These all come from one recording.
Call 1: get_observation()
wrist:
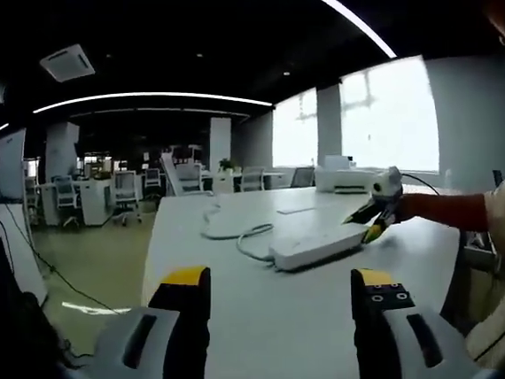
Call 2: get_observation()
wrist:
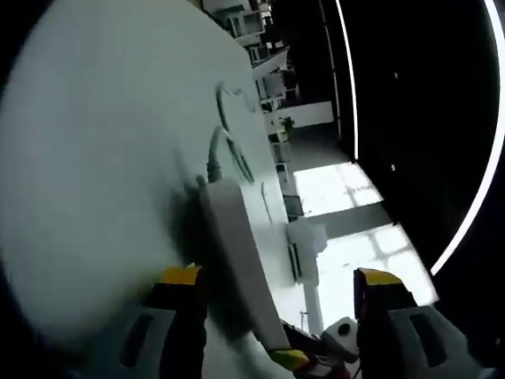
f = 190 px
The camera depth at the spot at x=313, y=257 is 3.5ft.
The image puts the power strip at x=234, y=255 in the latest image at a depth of 0.4ft.
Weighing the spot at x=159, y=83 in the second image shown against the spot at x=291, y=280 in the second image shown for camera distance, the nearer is the spot at x=159, y=83 in the second image shown.
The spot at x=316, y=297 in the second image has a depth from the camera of 7.3ft.
